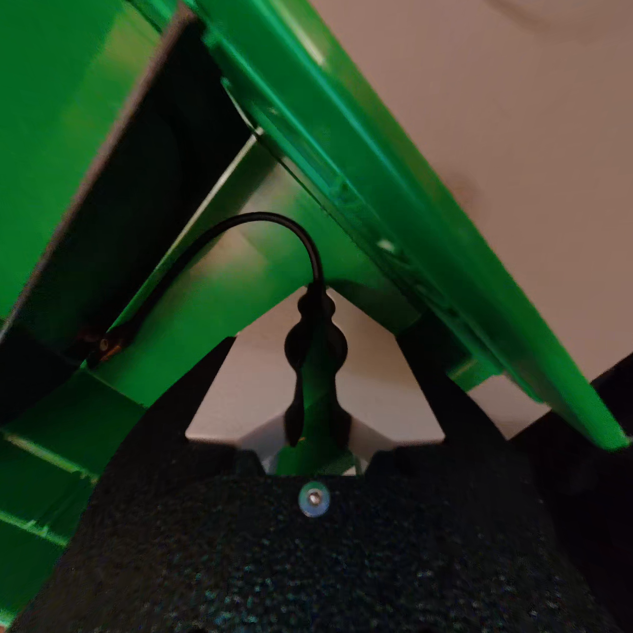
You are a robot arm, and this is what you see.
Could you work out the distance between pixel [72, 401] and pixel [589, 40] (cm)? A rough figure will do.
32 centimetres
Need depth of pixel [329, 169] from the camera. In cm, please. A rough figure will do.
7 centimetres
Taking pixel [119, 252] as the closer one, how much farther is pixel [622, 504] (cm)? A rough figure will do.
12 centimetres
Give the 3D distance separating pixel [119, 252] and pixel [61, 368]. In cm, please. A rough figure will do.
9 centimetres
